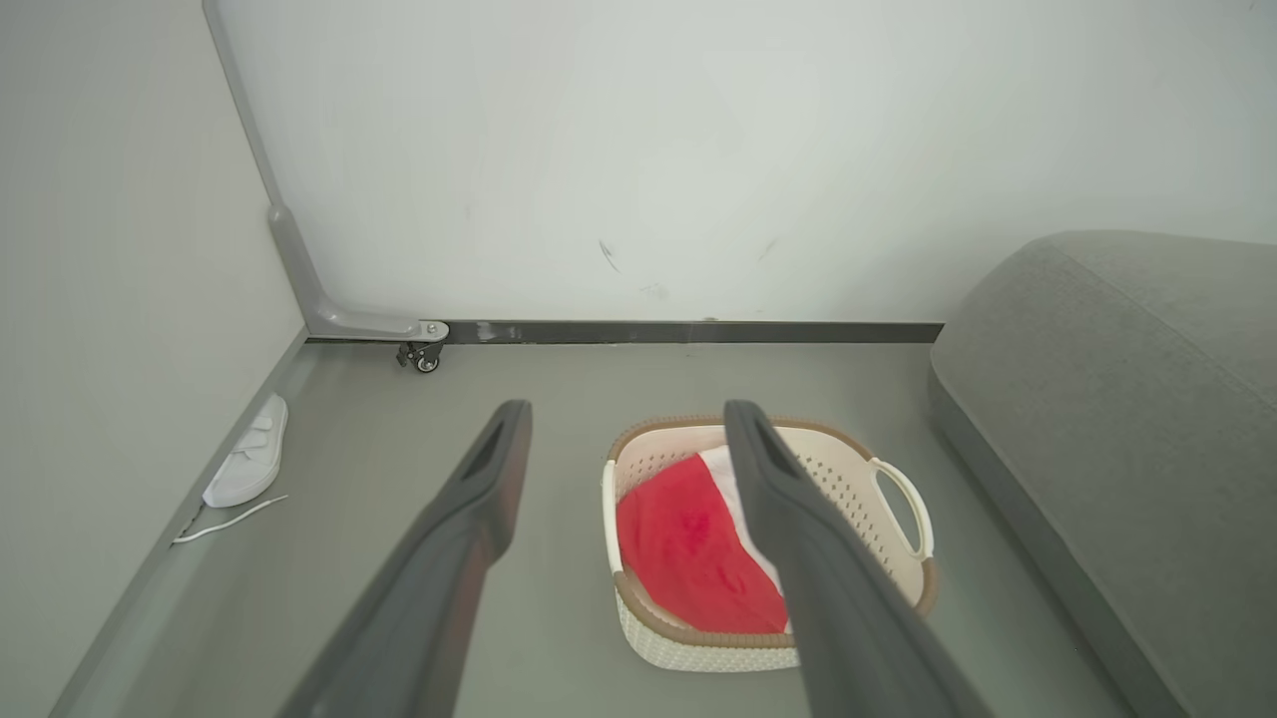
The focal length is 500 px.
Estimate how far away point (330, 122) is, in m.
0.606
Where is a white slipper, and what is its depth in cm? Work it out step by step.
Pixel: (250, 467)
Edges: (223, 507), (287, 413)
Apparent span = sqrt((287 - 223)^2 + (507 - 413)^2) = 114 px
True span ≈ 14.3 cm
Distance from the camera = focal length * true span / apparent span = 500 * 14.3 / 114 = 62.7 cm
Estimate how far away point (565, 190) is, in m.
0.698
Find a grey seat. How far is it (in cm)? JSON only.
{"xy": [1105, 350], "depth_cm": 47.5}
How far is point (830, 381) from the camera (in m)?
0.856
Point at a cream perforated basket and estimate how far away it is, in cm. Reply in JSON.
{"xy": [675, 646], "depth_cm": 36.9}
